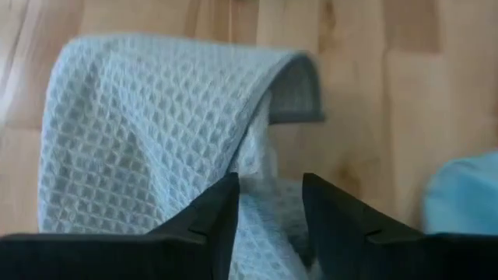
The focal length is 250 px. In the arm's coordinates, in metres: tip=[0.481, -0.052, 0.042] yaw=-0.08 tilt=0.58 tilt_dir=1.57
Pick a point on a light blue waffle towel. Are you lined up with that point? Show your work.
Light blue waffle towel: pixel (140, 118)
Spot straight below the gripper: (274, 186)
Gap right in the picture ≈ -0.067 m
Gap up in the picture ≈ 0.035 m
Picture right, in the arm's axes = (cos(yaw), sin(yaw)) = (cos(-0.08), sin(-0.08)) = (0.997, -0.080)
Picture up, in the arm's axes = (-sin(yaw), cos(yaw)) = (0.080, 0.997)
Move = gap right * picture right + gap up * picture up = -0.067 * (0.997, -0.080) + 0.035 * (0.080, 0.997) = (-0.064, 0.040) m
Goal = tip + move = (0.481, -0.052) + (-0.064, 0.040) = (0.417, -0.012) m
Length of the move = sqrt((-0.064)^2 + 0.040^2) = 0.075 m
Lined up (within 0.02 m)? 0.075 >= 0.02, so no
